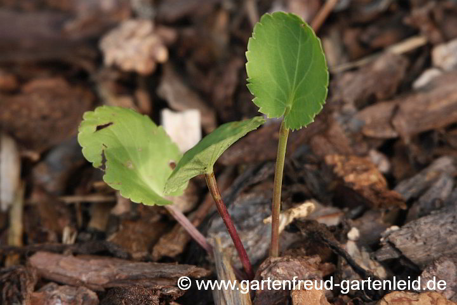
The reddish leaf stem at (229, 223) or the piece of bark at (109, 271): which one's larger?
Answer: the piece of bark
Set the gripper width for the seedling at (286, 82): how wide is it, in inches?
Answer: approximately 0.8 inches
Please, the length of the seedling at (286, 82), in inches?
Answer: approximately 2.4 inches
